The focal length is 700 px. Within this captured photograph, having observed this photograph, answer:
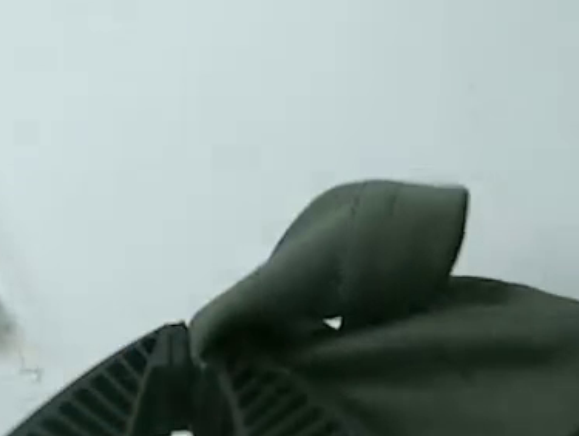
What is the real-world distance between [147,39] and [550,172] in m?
0.263

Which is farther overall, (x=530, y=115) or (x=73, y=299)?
(x=73, y=299)

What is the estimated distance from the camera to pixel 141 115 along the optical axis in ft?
1.471

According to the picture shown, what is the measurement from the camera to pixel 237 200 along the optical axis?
466 millimetres

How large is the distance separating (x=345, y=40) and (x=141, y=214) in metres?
0.178

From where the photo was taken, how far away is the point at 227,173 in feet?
1.506

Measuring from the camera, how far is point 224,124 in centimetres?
44.7

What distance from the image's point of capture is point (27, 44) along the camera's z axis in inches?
17.12

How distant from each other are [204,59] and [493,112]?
0.587 ft

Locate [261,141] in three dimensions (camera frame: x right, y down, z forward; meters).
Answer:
(-0.018, -0.049, 0.449)

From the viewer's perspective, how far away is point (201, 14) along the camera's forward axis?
423mm

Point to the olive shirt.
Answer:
(485, 361)

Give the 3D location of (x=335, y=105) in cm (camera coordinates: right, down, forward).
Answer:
(2.9, -7.0, 43.8)

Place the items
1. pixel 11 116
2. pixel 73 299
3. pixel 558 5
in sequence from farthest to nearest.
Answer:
1. pixel 73 299
2. pixel 11 116
3. pixel 558 5

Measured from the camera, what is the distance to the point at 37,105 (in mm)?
449

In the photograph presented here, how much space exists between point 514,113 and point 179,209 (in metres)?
0.221

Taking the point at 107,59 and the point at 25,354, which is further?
the point at 25,354

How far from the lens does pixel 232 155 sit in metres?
0.454
